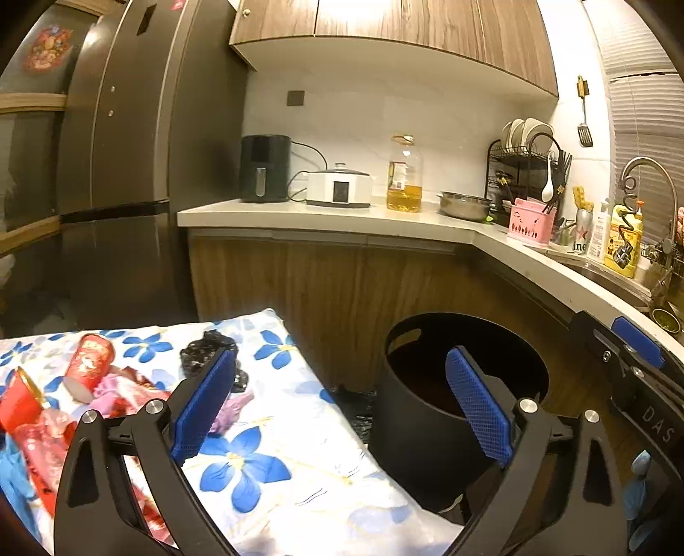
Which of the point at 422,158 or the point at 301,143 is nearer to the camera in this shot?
the point at 422,158

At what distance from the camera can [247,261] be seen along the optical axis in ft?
2.728

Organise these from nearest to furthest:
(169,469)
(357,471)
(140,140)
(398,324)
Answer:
(169,469) → (357,471) → (398,324) → (140,140)

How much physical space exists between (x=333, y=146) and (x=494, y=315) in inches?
41.24

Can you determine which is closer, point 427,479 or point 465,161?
point 427,479

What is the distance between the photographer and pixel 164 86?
50.0cm

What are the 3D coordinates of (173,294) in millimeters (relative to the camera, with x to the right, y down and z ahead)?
(-565, 48, 768)

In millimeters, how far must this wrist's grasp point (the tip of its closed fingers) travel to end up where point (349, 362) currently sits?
879

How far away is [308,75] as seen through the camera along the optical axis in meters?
1.056

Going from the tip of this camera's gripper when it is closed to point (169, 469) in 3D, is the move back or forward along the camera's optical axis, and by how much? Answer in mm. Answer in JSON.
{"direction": "back", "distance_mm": 89}

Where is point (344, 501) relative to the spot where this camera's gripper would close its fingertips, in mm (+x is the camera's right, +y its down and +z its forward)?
(5, 169, 49)

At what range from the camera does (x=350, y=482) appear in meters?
0.203

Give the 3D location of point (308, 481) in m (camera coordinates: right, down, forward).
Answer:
(-0.031, 0.192, 0.196)

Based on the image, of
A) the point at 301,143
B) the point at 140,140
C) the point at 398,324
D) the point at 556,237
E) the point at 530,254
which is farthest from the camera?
the point at 301,143

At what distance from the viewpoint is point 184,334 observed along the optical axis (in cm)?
41.0

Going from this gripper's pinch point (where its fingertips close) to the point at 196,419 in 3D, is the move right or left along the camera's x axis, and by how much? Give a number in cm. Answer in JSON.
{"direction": "left", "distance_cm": 4.6}

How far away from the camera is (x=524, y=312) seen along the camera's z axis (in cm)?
50.5

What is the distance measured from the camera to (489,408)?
6.9 cm

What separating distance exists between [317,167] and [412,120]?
0.547m

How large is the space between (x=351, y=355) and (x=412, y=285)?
1.129 ft

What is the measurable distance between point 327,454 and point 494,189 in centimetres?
146.3

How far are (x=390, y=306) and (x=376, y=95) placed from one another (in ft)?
3.428

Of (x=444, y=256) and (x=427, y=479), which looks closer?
(x=427, y=479)

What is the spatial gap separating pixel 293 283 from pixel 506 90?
55.30 inches

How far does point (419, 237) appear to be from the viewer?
773 mm

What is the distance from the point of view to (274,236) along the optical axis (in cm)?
80.1

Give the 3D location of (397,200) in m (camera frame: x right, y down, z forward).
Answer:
(0.244, -0.339, 1.075)
